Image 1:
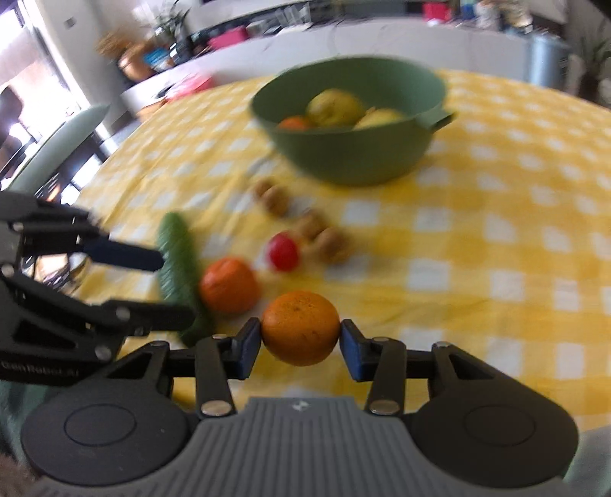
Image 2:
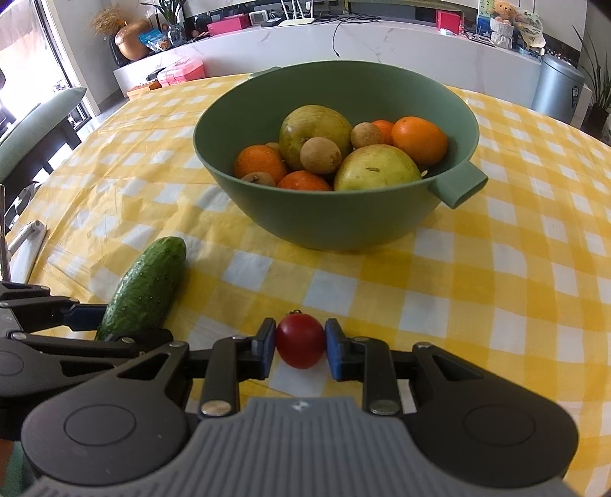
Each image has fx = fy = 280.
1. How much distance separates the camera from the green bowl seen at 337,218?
The photo places the green bowl seen at 337,218 at a depth of 14.0 cm.
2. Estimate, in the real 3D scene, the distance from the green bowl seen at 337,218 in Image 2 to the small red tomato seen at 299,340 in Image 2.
Measured point to point, the green bowl seen at 337,218 in Image 2 and the small red tomato seen at 299,340 in Image 2 are 6.2 cm apart.
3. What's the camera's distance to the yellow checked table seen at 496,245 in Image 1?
The z-distance from the camera to the yellow checked table seen at 496,245 in Image 1 is 19.3 cm.
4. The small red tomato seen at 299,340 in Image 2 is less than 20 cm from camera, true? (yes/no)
yes
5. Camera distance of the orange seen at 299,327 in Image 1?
As far as I can tell, the orange seen at 299,327 in Image 1 is 13.2 cm from the camera.
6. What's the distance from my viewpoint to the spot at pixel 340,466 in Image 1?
The distance from the camera to the spot at pixel 340,466 in Image 1 is 3.8 cm.
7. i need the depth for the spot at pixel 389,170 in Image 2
The spot at pixel 389,170 in Image 2 is at a depth of 16.2 cm.
